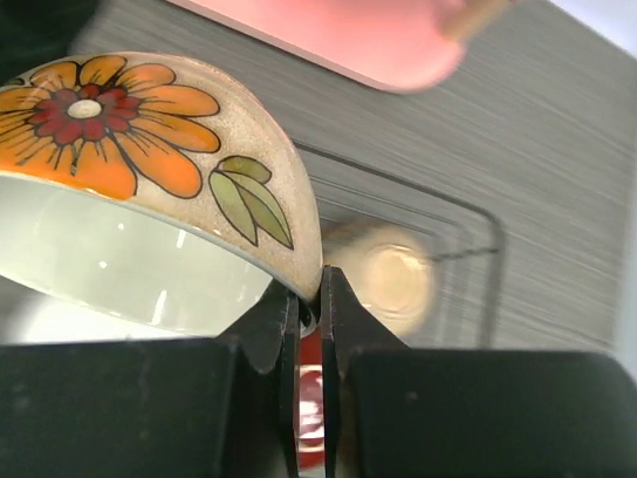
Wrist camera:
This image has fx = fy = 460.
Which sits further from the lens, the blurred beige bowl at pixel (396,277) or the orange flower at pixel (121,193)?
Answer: The blurred beige bowl.
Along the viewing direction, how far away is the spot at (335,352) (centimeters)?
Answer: ~7.9 centimeters.
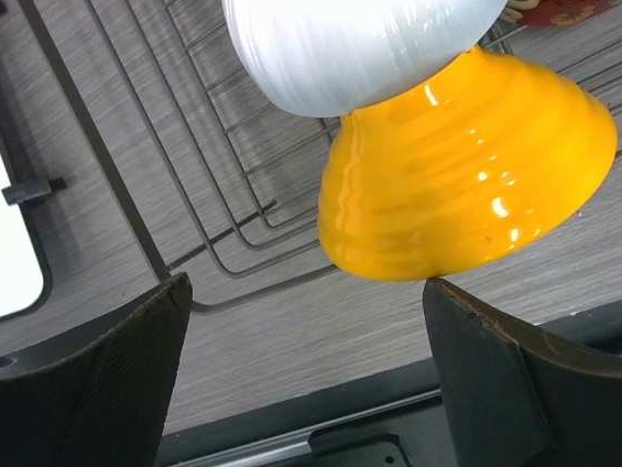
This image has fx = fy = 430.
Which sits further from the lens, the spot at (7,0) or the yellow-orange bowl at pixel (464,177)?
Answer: The spot at (7,0).
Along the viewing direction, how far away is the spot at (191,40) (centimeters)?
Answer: ~29.8 centimeters.
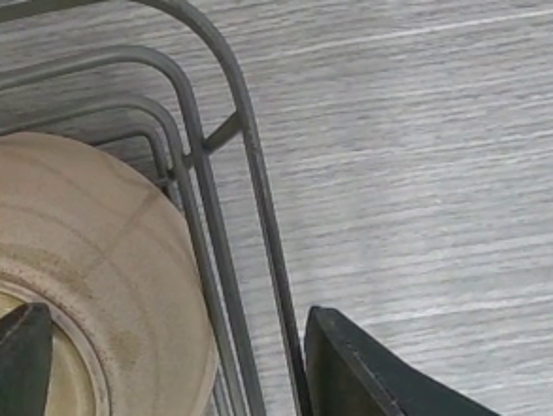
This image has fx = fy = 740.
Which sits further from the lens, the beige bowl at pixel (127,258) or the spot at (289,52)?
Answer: The spot at (289,52).
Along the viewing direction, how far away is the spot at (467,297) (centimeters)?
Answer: ~25.0 centimeters.
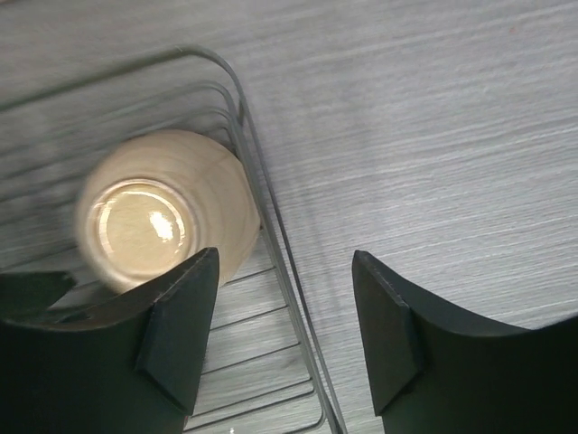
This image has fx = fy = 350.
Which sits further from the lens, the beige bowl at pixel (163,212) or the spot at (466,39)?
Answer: The spot at (466,39).
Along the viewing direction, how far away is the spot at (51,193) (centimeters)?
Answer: ~26.2 centimeters.
